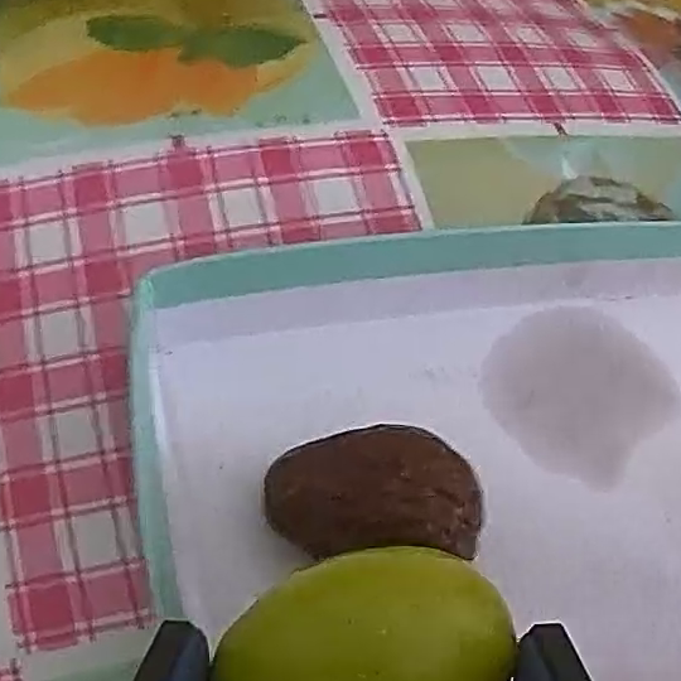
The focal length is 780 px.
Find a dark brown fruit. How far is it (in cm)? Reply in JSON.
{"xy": [385, 483], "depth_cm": 15.1}
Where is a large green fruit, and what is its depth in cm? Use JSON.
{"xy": [371, 665], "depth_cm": 10.7}
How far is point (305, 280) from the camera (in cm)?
17.5
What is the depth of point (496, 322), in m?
0.20
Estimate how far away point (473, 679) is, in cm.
11.1
